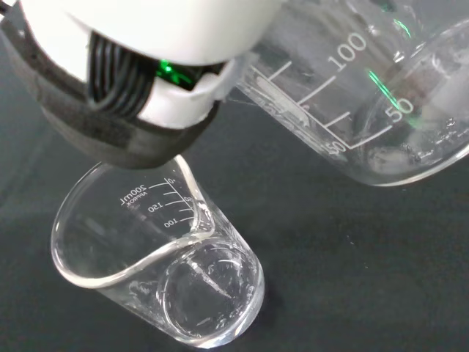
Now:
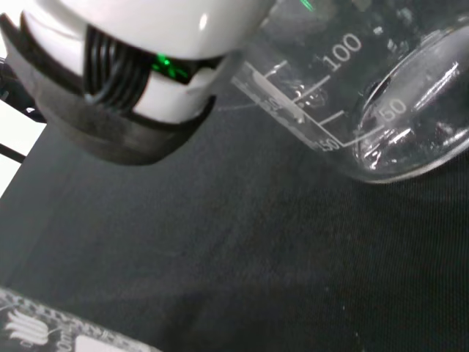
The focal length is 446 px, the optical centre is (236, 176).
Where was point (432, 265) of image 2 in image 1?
[384, 212]
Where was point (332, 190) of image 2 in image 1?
[331, 170]
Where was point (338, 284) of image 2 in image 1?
[337, 216]
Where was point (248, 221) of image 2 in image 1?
[275, 178]
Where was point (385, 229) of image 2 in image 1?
[361, 194]
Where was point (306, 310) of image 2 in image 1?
[320, 226]
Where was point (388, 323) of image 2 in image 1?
[363, 233]
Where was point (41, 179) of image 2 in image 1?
[7, 101]
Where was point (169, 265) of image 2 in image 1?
[212, 195]
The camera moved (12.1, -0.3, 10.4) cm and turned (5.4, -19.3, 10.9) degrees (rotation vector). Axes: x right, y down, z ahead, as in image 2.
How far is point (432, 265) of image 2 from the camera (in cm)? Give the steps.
Same point in image 1: (384, 212)
Lens distortion: small
Corrected for the turn = (384, 212) rotated by (-5.4, 19.3, -10.9) degrees = (592, 215)
Disparity in x = 592 - 432 = 160 px
Pixels from centre = 592 - 236 = 356 px
Depth = (focal length * move right - pixels from centre * move ahead) / disparity = (446 * 12.1 - 356 * 10.4) / 160 = (5396.6 - 3702.4) / 160 = 1694.2 / 160 = 10.6 cm
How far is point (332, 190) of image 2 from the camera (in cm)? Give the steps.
Same point in image 1: (331, 170)
Lens distortion: small
Corrected for the turn = (331, 170) rotated by (-5.4, 19.3, -10.9) degrees = (508, 178)
Disparity in x = 508 - 332 = 176 px
Pixels from centre = 508 - 236 = 272 px
Depth = (focal length * move right - pixels from centre * move ahead) / disparity = (446 * 12.1 - 272 * 10.4) / 176 = (5396.6 - 2828.8) / 176 = 2567.8 / 176 = 14.6 cm
